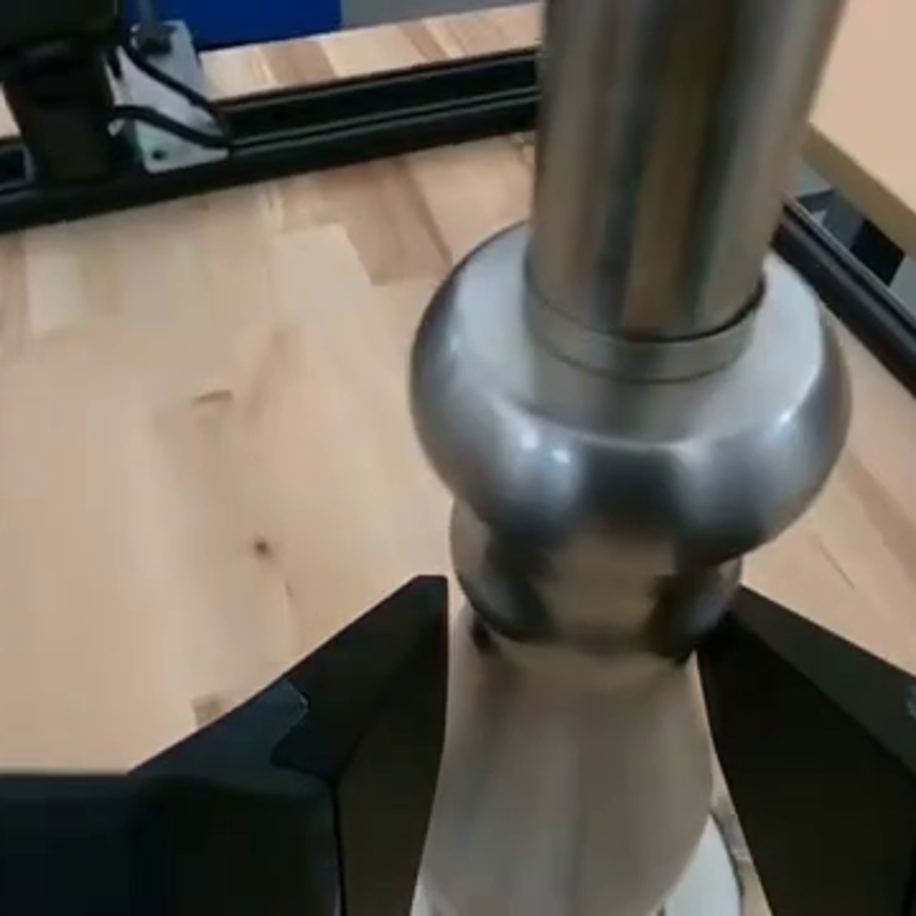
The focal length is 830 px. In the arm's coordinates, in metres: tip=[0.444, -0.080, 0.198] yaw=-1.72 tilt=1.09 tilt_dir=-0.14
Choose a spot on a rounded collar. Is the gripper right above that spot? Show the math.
Rounded collar: at (627, 405)
Where the gripper would land: below the image
Offset right in the image ~ 0.001 m
Offset up in the image ~ -0.013 m (measured parallel to the ground, though from here the point appears above the landing spot)
Image right, in the arm's axes = (cos(yaw), sin(yaw)) = (cos(-1.72), sin(-1.72)) = (-0.149, -0.989)
Image up, in the arm's axes = (-sin(yaw), cos(yaw)) = (0.989, -0.149)
Move = offset right * image right + offset up * image up = 0.001 * (-0.149, -0.989) + (-0.013) * (0.989, -0.149) = (-0.013, 0.001) m
Goal = tip + move = (0.444, -0.080) + (-0.013, 0.001) = (0.431, -0.079) m
Length of the move = sqrt((-0.013)**2 + 0.001**2) = 0.013 m
Lined up (within 0.02 m)? 0.013 < 0.02, so yes
